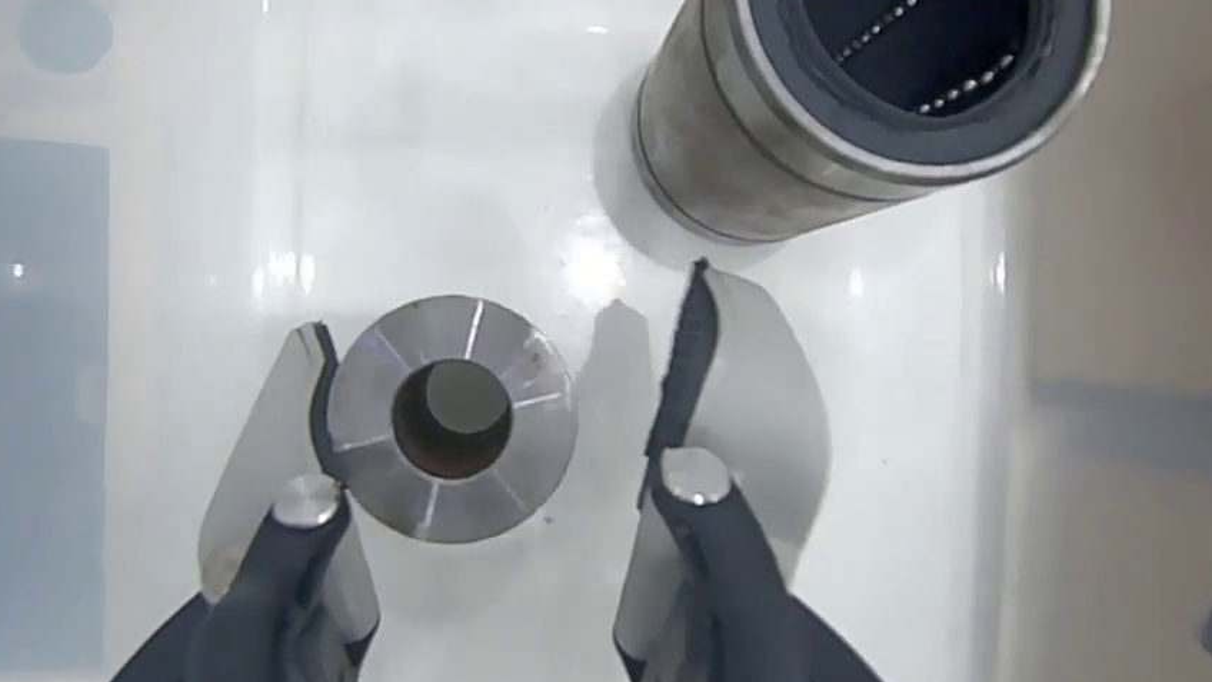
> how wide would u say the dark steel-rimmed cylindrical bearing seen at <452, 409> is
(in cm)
3.6
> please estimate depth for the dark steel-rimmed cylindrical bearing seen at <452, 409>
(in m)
0.109
